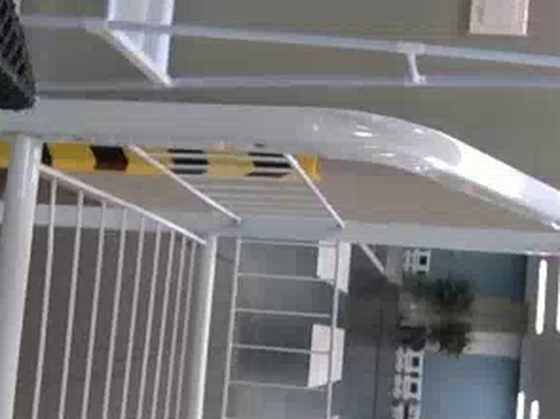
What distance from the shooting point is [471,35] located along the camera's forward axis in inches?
62.85

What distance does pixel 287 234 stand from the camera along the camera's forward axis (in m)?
0.550

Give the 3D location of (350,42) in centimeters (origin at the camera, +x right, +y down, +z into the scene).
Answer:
(12.4, -28.7, 132.6)

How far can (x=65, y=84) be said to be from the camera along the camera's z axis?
5.822 feet

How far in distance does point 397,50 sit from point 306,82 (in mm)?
285

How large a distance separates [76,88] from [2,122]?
1.503 meters

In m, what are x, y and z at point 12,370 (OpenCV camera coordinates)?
(-0.113, 0.069, 0.316)

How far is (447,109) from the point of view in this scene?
1580 mm

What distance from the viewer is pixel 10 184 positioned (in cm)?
31.4

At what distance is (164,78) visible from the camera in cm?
162.1

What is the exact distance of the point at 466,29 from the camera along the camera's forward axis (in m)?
1.605

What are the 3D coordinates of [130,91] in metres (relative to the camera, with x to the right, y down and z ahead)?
(-0.333, -0.260, 1.735)

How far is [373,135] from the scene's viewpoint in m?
0.290

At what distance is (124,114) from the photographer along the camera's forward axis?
0.998ft

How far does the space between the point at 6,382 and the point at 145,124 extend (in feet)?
0.401
